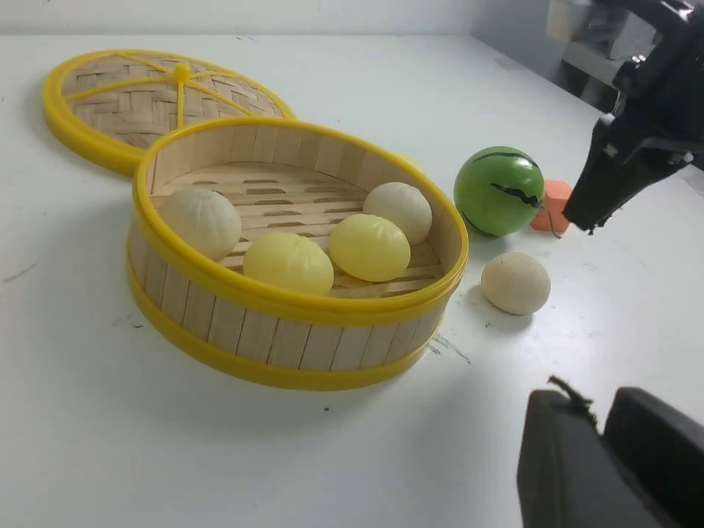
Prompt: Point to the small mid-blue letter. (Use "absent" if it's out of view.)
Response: absent

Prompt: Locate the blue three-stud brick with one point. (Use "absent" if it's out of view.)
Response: absent

Prompt: Depth difference? the surface at column 468, row 365 vs. the surface at column 667, row 96. In centimeters, please. A rough figure will do.
Response: 6

Prompt: Find the distance between the surface at column 268, row 435 and the camera. In centimeters, please. A rough figure will do.
Response: 35

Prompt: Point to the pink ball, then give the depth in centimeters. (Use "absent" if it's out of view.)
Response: absent

